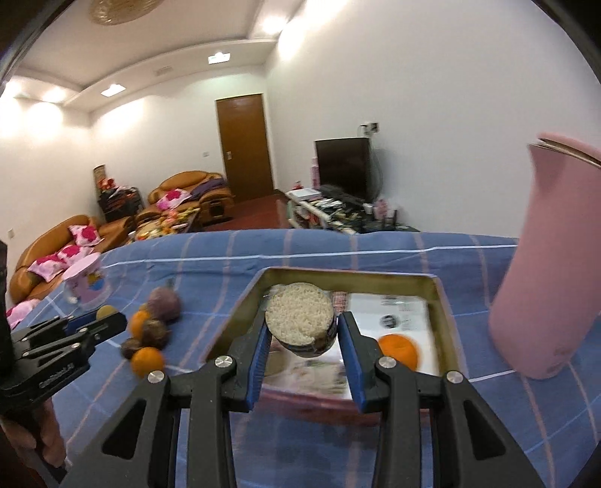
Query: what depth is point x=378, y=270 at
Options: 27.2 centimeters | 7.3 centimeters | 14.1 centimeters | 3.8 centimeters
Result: 27.2 centimeters
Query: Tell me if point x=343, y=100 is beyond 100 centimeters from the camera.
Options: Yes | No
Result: Yes
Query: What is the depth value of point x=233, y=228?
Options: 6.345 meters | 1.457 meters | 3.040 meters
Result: 3.040 meters
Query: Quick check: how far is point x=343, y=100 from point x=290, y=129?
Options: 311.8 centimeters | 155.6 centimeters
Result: 155.6 centimeters
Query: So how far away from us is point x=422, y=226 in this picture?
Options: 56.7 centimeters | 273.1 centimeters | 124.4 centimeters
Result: 124.4 centimeters
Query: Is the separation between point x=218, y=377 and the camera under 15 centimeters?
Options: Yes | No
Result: Yes
